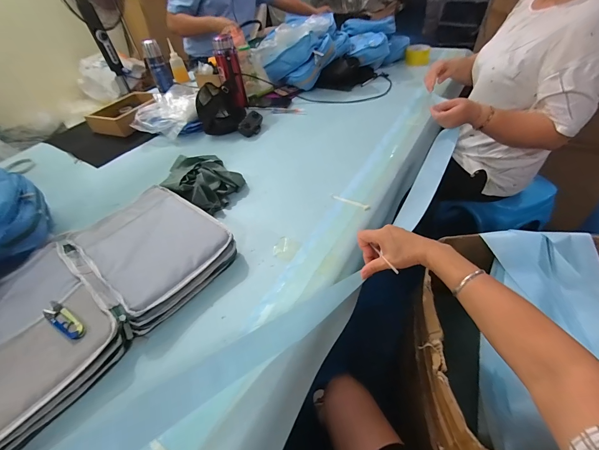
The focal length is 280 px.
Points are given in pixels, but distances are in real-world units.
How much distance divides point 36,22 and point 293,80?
1750mm

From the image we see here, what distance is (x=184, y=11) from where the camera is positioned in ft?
4.513

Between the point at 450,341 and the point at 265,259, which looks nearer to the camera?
the point at 265,259

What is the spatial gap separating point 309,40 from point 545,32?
2.219 feet

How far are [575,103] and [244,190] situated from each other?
2.647 ft

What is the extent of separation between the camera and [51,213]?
719 mm

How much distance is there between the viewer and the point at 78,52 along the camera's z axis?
1.826m

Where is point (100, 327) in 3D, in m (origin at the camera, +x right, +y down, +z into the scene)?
(-0.313, 0.162, 0.443)

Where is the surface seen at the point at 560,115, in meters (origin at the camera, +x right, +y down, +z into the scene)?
(0.619, -0.260, 0.666)

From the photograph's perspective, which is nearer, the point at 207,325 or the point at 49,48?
the point at 207,325

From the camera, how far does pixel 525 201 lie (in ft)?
3.175

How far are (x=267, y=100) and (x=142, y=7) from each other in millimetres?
1176

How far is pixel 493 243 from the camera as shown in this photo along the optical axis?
1.902 feet

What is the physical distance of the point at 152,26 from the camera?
1.721m

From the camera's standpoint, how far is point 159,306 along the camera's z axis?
1.605 feet

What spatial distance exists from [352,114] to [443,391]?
845mm

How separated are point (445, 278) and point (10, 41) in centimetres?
248.8

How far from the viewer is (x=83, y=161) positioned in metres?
0.881

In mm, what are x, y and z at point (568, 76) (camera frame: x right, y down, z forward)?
(600, -331, 627)

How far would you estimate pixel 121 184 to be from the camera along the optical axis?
85.7 centimetres

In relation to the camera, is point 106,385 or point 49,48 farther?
point 49,48

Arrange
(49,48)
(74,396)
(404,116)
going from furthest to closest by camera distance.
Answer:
(49,48) → (404,116) → (74,396)

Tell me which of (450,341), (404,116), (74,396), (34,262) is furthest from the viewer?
(404,116)
